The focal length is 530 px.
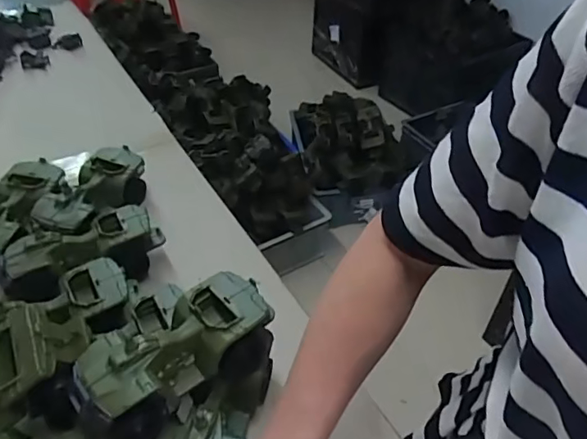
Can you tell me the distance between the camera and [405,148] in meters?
1.762

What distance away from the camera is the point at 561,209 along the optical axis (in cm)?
25.4

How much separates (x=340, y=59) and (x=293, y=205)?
1031 mm

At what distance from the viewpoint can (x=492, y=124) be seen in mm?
301

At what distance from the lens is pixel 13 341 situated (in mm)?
463

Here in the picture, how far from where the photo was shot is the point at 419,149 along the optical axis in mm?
1787

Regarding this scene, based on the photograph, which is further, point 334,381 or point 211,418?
point 211,418

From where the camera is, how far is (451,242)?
346 mm

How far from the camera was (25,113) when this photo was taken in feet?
3.517

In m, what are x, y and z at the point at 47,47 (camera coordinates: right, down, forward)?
(-0.526, -0.369, 1.125)

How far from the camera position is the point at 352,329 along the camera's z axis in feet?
1.304

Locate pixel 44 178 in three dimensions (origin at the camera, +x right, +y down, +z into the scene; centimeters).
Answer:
(-34.8, -5.7, 73.4)

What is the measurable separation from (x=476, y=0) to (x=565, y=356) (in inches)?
84.97

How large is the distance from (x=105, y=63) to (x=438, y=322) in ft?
2.801

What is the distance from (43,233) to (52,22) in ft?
2.645

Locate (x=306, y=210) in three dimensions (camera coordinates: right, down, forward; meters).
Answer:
(0.037, -0.028, 1.539)

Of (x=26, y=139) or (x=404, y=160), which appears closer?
(x=26, y=139)

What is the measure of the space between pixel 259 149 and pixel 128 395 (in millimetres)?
1166

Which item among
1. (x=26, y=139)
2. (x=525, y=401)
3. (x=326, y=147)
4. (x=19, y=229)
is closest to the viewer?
(x=525, y=401)

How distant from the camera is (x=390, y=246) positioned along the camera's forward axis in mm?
385

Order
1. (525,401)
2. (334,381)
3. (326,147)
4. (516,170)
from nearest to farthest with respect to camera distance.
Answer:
(525,401) → (516,170) → (334,381) → (326,147)

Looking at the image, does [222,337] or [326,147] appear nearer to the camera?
[222,337]

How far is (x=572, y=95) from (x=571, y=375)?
0.126 meters
